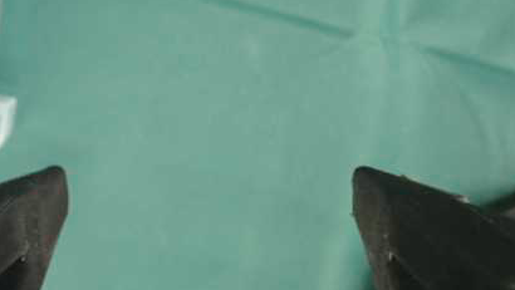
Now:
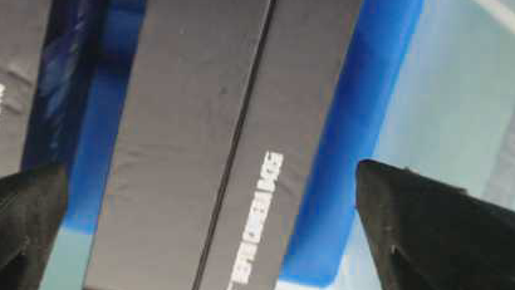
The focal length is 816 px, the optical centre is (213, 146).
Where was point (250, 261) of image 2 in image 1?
out of view
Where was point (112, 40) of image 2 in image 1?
out of view
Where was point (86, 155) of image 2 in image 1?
out of view
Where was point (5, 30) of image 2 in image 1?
out of view
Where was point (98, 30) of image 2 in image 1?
out of view
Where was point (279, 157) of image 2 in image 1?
out of view
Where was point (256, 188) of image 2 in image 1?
out of view
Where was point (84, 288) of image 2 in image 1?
out of view
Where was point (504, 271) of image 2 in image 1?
on the gripper
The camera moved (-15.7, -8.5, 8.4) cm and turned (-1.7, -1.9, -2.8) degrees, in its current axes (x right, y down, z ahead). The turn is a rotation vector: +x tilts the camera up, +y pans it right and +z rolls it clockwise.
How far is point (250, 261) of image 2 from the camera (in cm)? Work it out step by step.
Same point in image 1: out of view, so can't triangulate
Depth by eye ≈ 22.6 cm
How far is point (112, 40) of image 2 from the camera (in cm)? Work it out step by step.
Same point in image 1: out of view, so can't triangulate
Depth by eye ≈ 30.7 cm
